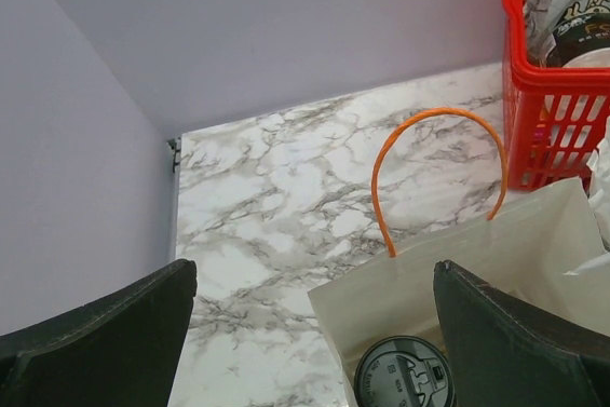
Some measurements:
Quick one: depth of the takeout coffee at 404,388? Roughly is fine.
Answer:
14 in
In which direction and by how much should the end effector translate sideways to align with the takeout coffee at 404,388? Roughly is fine.
Answer:
3 in right
